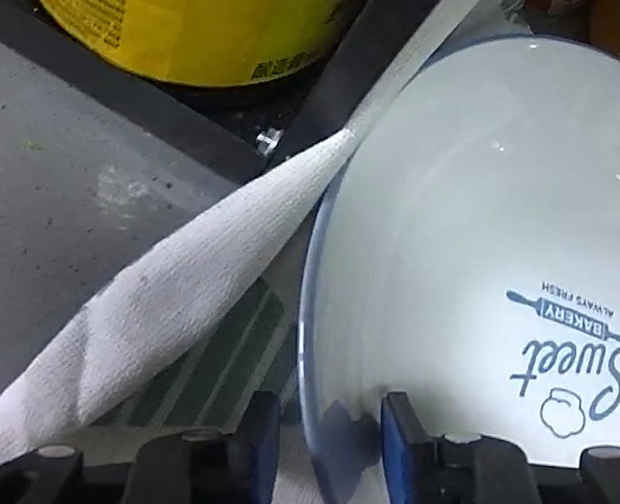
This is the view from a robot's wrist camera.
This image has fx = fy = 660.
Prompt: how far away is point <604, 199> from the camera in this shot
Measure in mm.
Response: 205

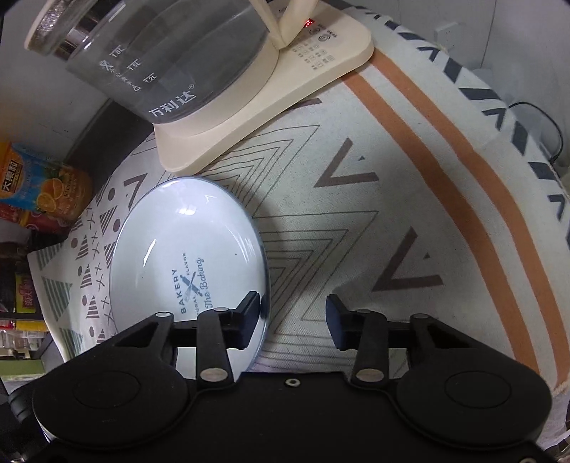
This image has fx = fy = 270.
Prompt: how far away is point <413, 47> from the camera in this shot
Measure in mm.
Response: 170

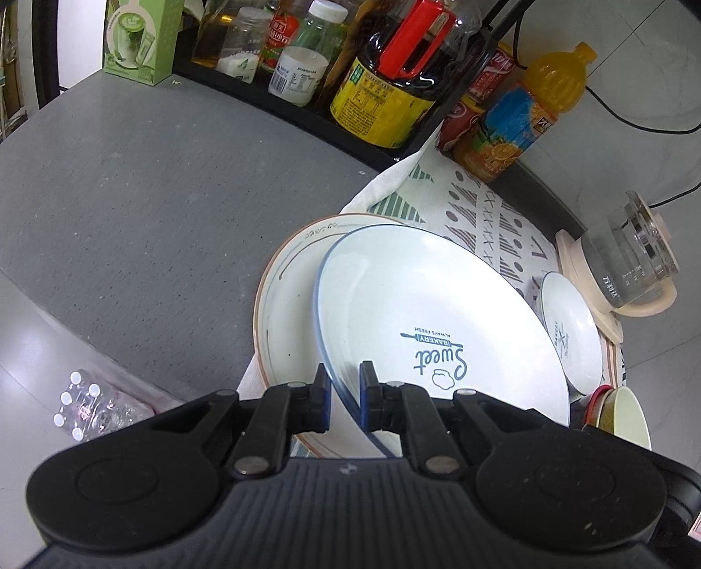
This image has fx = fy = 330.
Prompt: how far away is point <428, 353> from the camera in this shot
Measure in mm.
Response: 204

